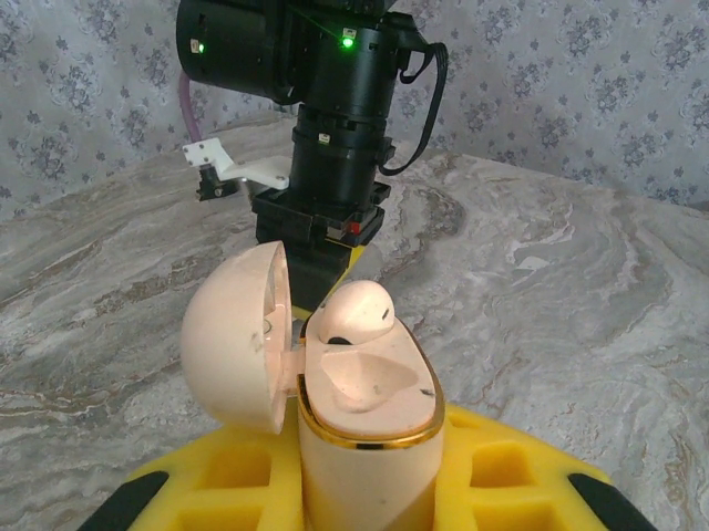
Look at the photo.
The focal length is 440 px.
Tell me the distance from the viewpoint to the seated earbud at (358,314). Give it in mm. 69 mm
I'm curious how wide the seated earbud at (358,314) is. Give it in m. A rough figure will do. 0.01 m
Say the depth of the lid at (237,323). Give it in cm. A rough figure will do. 6 cm
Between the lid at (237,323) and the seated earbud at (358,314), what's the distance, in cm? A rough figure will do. 2 cm
